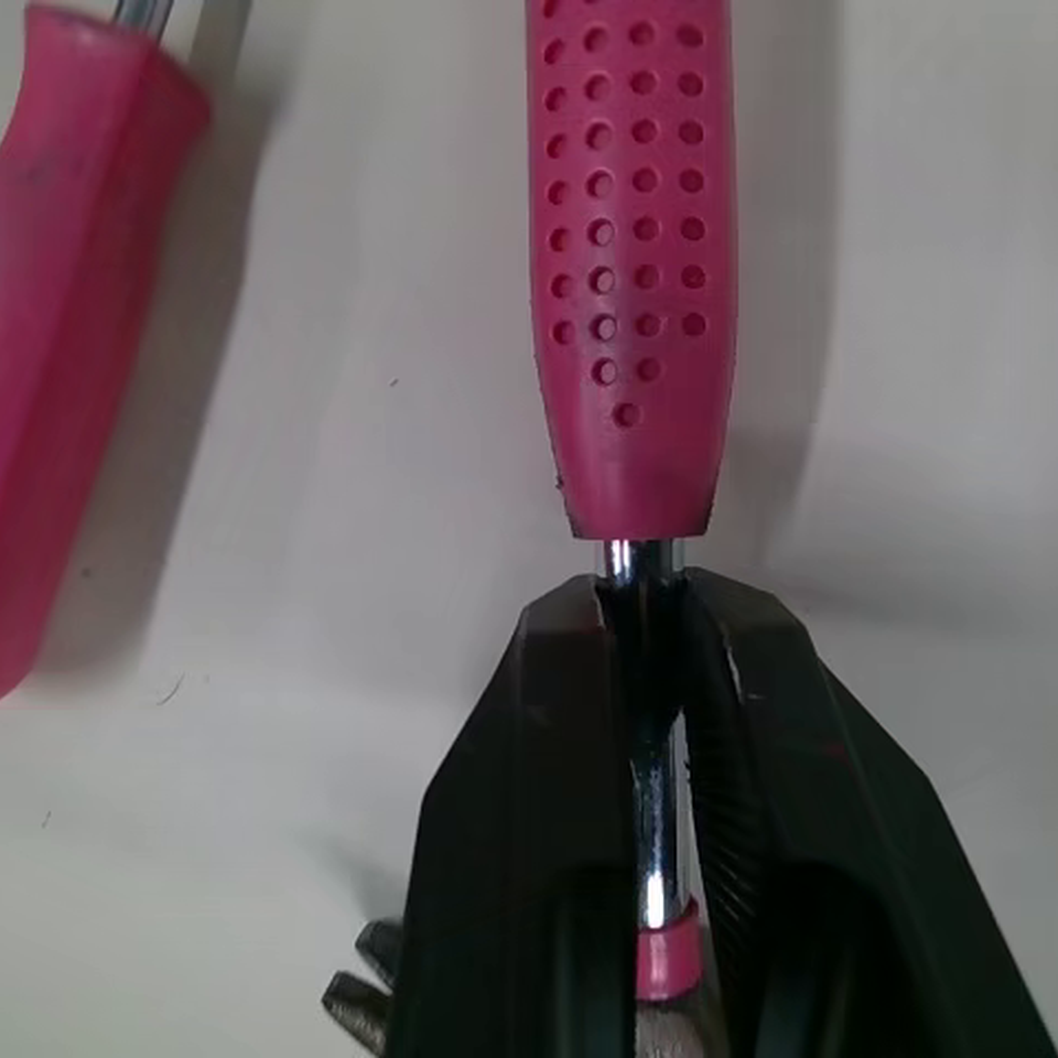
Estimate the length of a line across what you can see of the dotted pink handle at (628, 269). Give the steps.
True size ≈ 2.0 cm
Endpoints: (535, 271), (733, 267)
Size in the image = √((733 − 535)² + (271 − 267)²) = 198 px
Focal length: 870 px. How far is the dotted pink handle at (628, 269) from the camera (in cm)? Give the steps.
Depth = focal length × true size ÷ size in the image = 870 × 2.0 ÷ 198 = 8.8 cm
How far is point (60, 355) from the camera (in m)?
0.10
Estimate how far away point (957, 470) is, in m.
0.10
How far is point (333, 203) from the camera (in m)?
0.10
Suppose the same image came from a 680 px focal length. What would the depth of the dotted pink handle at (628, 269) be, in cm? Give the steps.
Depth = focal length × true size ÷ size in the image = 680 × 2.0 ÷ 198 = 6.9 cm
